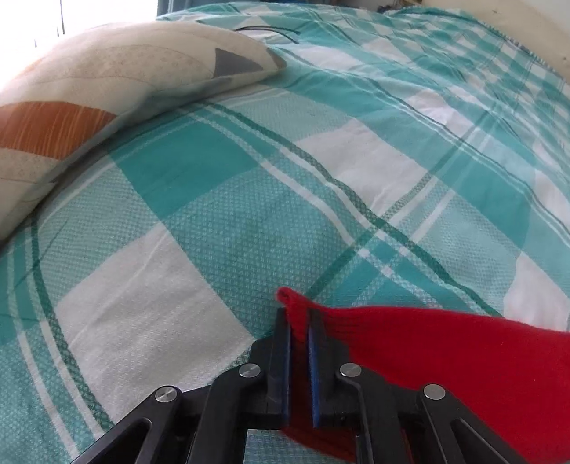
Is the gap between the camera and pixel [349, 39] smaller than 780 mm?
Answer: Yep
how far away is pixel [231, 304] from the camera in this shot
Give it in millimeters.
Answer: 111
Could you work out the distance between pixel [187, 160] and pixel [231, 304] in millimeters?
Answer: 100
What's the z-distance of pixel [168, 42] from the camera in millimeters?
Answer: 170
How much distance lies between pixel [361, 219] and pixel [341, 284], point to point in millimeters?
Answer: 43
